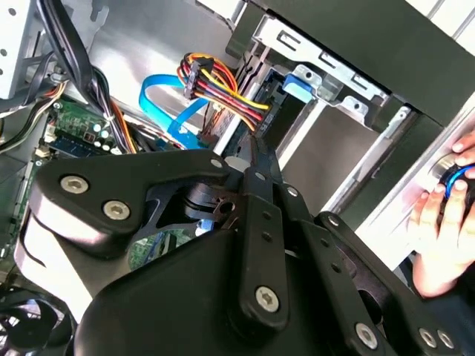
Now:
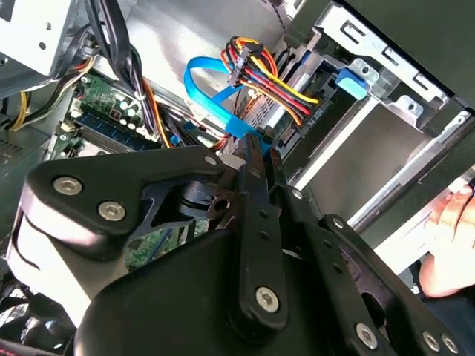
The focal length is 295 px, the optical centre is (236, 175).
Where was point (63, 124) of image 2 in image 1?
[37, 150]
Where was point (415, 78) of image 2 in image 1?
[353, 79]
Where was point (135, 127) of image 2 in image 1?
[109, 148]
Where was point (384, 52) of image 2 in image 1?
[321, 57]
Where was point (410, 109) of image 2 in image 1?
[356, 108]
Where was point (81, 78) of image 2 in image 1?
[53, 104]
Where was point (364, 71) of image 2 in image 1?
[307, 76]
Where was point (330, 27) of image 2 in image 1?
[267, 37]
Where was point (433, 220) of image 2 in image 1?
[413, 220]
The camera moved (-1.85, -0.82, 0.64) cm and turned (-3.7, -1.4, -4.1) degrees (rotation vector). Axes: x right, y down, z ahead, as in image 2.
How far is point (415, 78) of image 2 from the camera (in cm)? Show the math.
In image 1: (353, 79)
Lens distortion: small
Without the rotation = (353, 79) rotated by (3.7, 1.4, 4.1) degrees = (372, 66)
Shift in x = 372 − 415 = -43 px
Pixels from centre = 372 − 236 = 136 px
Depth = (focal length × move right − pixels from centre × move ahead) ÷ shift = (295 × (-1.85) − 136 × 0.64) ÷ (-43) = (-545.75 − 87.04) ÷ (-43) = -632.79 ÷ (-43) = 14.7 cm
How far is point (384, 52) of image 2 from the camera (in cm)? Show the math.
In image 1: (321, 57)
Lens distortion: small
Without the rotation = (321, 57) rotated by (3.7, 1.4, 4.1) degrees = (341, 40)
Shift in x = 341 − 384 = -43 px
Pixels from centre = 341 − 236 = 105 px
Depth = (focal length × move right − pixels from centre × move ahead) ÷ shift = (295 × (-1.85) − 105 × 0.64) ÷ (-43) = (-545.75 − 67.2) ÷ (-43) = -612.95 ÷ (-43) = 14.3 cm
